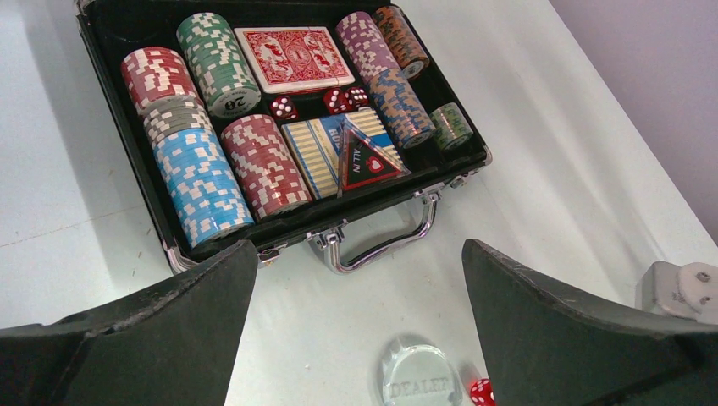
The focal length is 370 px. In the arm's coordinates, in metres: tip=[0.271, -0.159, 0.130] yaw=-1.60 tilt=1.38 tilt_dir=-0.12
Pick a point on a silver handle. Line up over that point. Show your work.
Silver handle: at (330, 238)
Going straight down, the gripper lands at: (282, 306)
Error right in the image ≈ 0.023 m
Error up in the image ≈ 0.042 m
Image right, in the arm's axes = (cos(yaw), sin(yaw)) = (cos(-1.60), sin(-1.60)) = (-0.029, -1.000)
Image up, in the arm's axes = (-sin(yaw), cos(yaw)) = (1.000, -0.029)
Move = error right * image right + error up * image up = 0.023 * (-0.029, -1.000) + 0.042 * (1.000, -0.029) = (0.041, -0.024) m
Goal = tip + move = (0.271, -0.159) + (0.041, -0.024) = (0.312, -0.183) m
Length of the move = sqrt(0.041^2 + (-0.024)^2) = 0.048 m
Lined up to begin with (within 0.02 m)? 0.048 >= 0.02, so no
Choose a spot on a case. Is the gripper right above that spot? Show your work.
Case: at (125, 25)
Going straight down, the gripper lands at: (282, 306)
Error right in the image ≈ -0.137 m
Error up in the image ≈ 0.177 m
Image right, in the arm's axes = (cos(yaw), sin(yaw)) = (cos(-1.60), sin(-1.60)) = (-0.029, -1.000)
Image up, in the arm's axes = (-sin(yaw), cos(yaw)) = (1.000, -0.029)
Move = error right * image right + error up * image up = -0.137 * (-0.029, -1.000) + 0.177 * (1.000, -0.029) = (0.181, 0.132) m
Goal = tip + move = (0.271, -0.159) + (0.181, 0.132) = (0.452, -0.027) m
Length of the move = sqrt(0.181^2 + 0.132^2) = 0.224 m
Lined up (within 0.02 m)? 0.224 >= 0.02, so no
